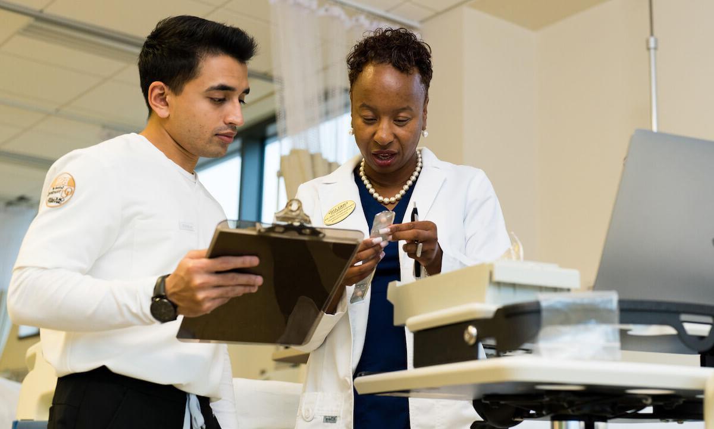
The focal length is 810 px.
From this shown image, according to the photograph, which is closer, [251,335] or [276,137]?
[251,335]

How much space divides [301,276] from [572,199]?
9.83 feet

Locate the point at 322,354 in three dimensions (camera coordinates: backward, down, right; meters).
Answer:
(-1.75, 0.30, -0.07)

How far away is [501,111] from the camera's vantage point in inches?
167

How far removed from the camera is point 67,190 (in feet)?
4.40

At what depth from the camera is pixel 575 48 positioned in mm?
4180

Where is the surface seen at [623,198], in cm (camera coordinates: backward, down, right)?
(-119, -2, 39)

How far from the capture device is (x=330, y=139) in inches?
159

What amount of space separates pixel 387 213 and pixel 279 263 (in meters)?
0.34

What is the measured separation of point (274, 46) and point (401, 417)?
8.91ft

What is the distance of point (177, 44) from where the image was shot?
1.58 meters

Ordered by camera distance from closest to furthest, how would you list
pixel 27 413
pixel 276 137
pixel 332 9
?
pixel 27 413 → pixel 332 9 → pixel 276 137

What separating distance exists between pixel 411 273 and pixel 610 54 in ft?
8.74

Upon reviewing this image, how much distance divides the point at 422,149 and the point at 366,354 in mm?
546

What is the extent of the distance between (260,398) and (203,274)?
120cm

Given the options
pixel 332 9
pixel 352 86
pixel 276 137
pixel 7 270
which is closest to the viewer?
pixel 352 86

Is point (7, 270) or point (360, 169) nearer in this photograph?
point (360, 169)

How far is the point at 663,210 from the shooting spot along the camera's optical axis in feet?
3.99

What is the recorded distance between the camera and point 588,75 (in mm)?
4066

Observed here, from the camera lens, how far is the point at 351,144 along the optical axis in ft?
13.4

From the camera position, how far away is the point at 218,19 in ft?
14.4

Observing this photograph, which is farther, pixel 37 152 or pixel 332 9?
pixel 37 152

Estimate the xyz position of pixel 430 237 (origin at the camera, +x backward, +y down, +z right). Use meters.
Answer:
(-1.53, 0.04, 0.14)
